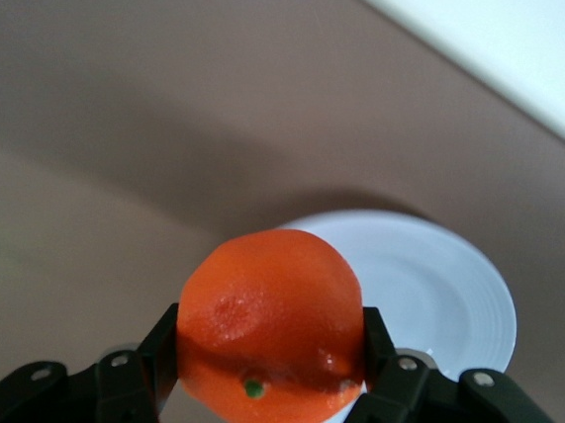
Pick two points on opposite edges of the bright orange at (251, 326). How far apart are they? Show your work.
True size ≈ 6.5 cm
Edge pixels: (176, 326), (363, 326)
Size in pixels = 363 − 176 = 187 px
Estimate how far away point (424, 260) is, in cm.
26.0
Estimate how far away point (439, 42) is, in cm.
21.1
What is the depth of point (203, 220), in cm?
27.2
